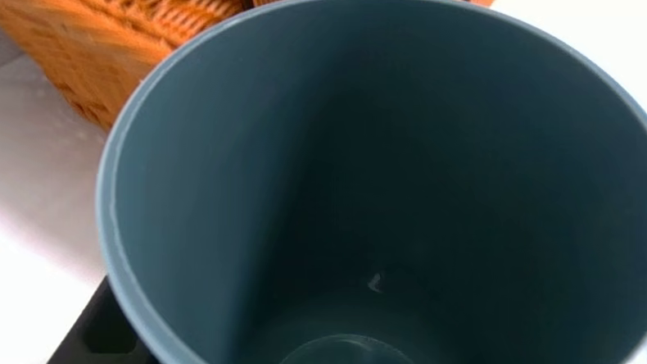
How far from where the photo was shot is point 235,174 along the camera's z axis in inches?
4.43

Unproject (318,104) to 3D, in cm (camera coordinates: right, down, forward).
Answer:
(-0.1, -1.6, 11.2)

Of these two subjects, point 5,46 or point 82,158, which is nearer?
point 82,158

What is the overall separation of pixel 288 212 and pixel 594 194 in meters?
0.07

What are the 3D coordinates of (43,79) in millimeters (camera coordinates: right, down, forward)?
(-139, -51, 259)

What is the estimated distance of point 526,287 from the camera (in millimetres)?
111

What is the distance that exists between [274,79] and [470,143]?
0.139 ft

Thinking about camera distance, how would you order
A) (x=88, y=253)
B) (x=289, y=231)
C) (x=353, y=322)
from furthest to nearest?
(x=88, y=253)
(x=353, y=322)
(x=289, y=231)

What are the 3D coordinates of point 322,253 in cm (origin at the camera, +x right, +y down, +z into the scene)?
(0.0, 2.0, 14.8)

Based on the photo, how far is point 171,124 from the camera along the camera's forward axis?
90 millimetres

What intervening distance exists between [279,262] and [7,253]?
4.64 inches

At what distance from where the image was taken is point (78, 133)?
239 millimetres

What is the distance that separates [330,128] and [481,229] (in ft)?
0.14

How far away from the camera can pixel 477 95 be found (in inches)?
4.06

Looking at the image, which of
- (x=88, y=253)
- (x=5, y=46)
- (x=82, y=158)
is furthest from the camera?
(x=5, y=46)

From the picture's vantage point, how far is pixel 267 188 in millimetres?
123

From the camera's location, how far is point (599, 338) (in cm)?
8.1

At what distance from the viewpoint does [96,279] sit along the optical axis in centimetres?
19.1

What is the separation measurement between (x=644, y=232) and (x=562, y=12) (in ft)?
1.17

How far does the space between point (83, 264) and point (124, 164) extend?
13.7cm

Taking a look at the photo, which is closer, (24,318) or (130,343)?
(130,343)

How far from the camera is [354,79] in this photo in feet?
0.36

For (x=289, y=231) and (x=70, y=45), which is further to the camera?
(x=70, y=45)
